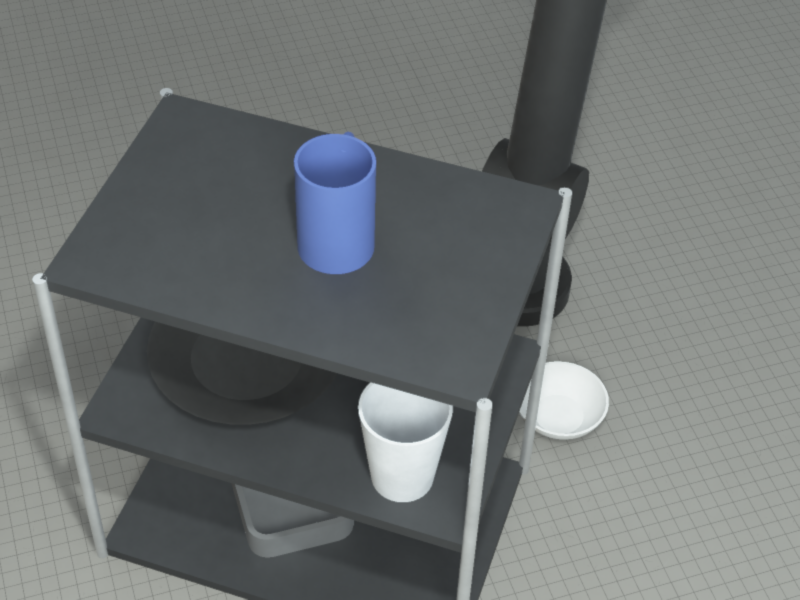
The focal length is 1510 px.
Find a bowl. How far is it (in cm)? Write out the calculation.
Location: (568, 401)
Edge pixels: (568, 438), (579, 366)
Span in pixels = sqrt((579 - 568)^2 + (438 - 366)^2) = 73 px
Physical span ≈ 9.3 cm
Depth = focal length * physical span / span in pixels = 1510 * 9.3 / 73 = 192.4 cm
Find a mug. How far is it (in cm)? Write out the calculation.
Location: (335, 212)
Edge pixels: (335, 134), (335, 273)
Span in pixels = 273 - 134 = 139 px
Physical span ≈ 12.6 cm
Depth = focal length * physical span / span in pixels = 1510 * 12.6 / 139 = 136.9 cm
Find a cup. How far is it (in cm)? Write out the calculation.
Location: (402, 424)
Edge pixels: (364, 436), (439, 458)
Span in pixels = sqrt((439 - 364)^2 + (458 - 436)^2) = 78 px
Physical span ≈ 7.7 cm
Depth = focal length * physical span / span in pixels = 1510 * 7.7 / 78 = 149.1 cm
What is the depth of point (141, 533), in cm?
171.3
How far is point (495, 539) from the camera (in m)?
1.72
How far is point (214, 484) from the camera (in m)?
1.76
